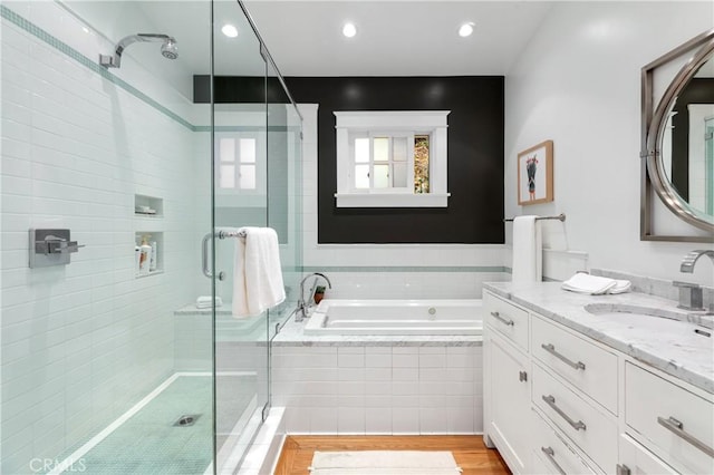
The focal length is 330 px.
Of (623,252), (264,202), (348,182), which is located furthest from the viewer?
(348,182)

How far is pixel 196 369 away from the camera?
5.53ft

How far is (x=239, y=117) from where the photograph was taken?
1.57m

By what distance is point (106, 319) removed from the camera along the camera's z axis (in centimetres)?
170

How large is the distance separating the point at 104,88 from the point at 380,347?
2008mm

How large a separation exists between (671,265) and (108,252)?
2.56 metres

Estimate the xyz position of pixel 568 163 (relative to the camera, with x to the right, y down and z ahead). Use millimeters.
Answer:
(1265, -444, 1960)

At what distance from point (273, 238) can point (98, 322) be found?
97 cm

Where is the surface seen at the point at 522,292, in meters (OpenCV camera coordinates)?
(0.73, 0.24, 1.45)

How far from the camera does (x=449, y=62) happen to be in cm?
269

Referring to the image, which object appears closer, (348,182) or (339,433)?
(339,433)

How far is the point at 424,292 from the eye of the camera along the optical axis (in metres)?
2.92

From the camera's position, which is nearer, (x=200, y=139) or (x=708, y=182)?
(x=708, y=182)

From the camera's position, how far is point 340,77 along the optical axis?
2.89 meters

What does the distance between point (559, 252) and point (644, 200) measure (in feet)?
2.31

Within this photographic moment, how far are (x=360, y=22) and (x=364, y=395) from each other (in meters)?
2.40

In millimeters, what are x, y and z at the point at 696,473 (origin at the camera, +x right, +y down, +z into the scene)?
(672, 467, 648)

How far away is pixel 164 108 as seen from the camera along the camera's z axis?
1916mm

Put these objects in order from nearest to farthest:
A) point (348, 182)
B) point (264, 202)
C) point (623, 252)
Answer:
point (623, 252) → point (264, 202) → point (348, 182)

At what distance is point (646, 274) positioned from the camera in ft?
4.61

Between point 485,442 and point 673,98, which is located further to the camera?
point 485,442

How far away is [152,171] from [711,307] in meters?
2.60

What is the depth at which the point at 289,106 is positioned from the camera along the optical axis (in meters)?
2.51
